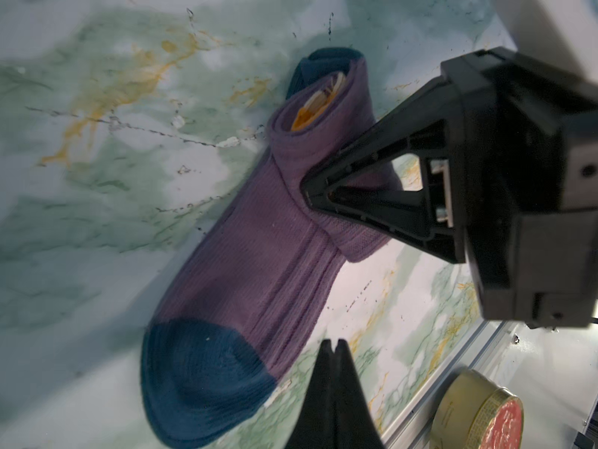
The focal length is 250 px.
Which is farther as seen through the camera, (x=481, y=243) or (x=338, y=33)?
(x=338, y=33)

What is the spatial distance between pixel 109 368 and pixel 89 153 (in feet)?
0.28

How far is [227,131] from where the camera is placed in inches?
5.00

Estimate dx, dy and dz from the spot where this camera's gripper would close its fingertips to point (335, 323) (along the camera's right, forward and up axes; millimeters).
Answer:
(14, 77, -17)

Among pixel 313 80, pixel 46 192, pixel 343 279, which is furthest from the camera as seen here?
pixel 343 279

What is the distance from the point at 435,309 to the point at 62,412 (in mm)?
243

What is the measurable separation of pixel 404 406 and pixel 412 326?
0.07 m

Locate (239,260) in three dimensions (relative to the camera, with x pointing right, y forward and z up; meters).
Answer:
(-0.029, 0.135, -0.017)

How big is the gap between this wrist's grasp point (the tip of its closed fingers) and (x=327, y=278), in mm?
60

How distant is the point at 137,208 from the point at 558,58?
0.16 m

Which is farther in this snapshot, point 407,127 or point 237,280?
point 237,280

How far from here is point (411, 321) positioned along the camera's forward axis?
0.21 metres

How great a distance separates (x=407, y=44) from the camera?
0.17 meters

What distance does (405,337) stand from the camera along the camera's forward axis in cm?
20.7

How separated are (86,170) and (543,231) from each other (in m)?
0.15

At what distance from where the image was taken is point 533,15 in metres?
0.05

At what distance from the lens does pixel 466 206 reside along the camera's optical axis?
83 millimetres

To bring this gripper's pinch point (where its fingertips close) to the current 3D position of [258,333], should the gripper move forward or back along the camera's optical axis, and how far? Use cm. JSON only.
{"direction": "forward", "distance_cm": 4.6}

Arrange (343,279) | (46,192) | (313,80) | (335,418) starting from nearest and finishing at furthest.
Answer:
(335,418), (46,192), (313,80), (343,279)

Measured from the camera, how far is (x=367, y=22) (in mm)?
150

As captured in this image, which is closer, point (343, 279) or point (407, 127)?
point (407, 127)

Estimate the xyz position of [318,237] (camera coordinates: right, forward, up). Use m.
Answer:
(0.013, 0.148, -0.006)

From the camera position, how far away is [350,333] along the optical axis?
0.18 metres

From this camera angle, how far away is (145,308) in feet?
0.41

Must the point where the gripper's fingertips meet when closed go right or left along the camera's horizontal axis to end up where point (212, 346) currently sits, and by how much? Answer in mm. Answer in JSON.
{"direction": "left", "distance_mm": 52}

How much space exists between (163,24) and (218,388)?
15.6cm

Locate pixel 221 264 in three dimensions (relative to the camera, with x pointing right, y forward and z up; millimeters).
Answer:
(-37, 132, -18)
